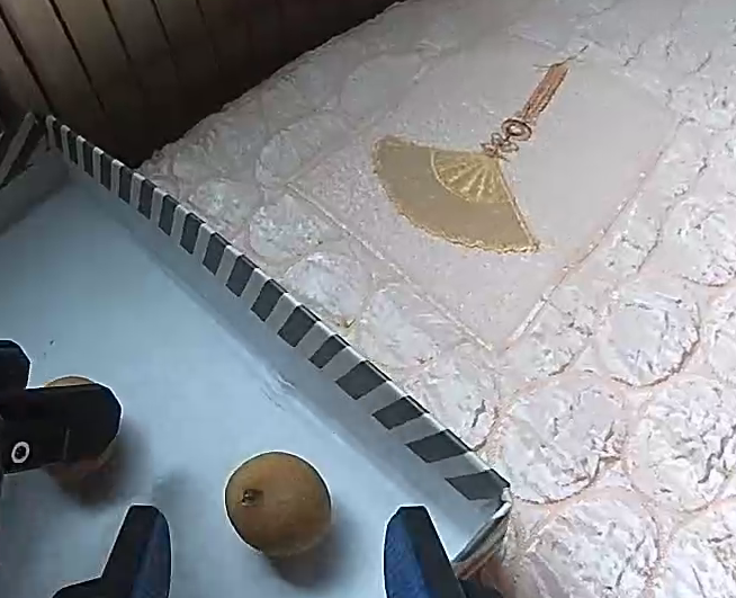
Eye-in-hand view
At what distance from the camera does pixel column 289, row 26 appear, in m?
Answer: 0.35 m.
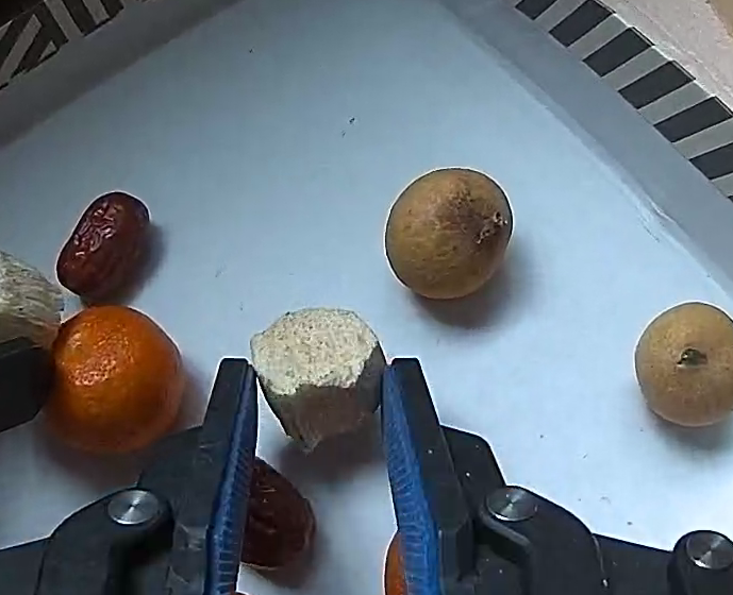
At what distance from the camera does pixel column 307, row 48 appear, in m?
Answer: 0.18 m.
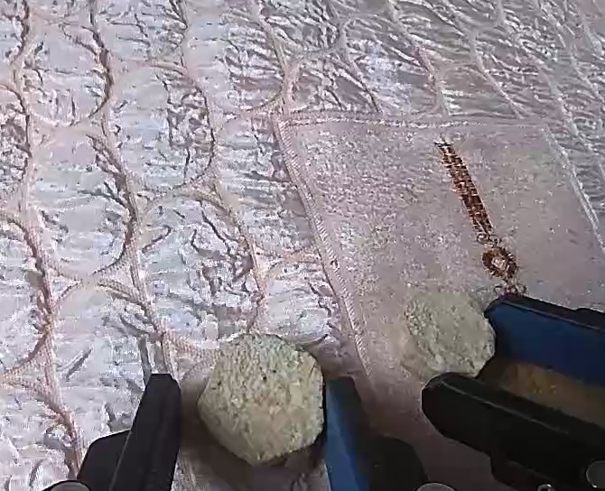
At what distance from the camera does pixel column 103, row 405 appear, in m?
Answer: 0.12 m.
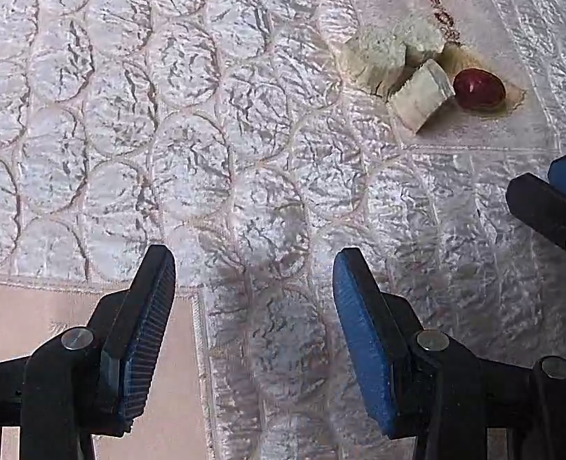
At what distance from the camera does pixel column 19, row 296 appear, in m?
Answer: 0.13 m.
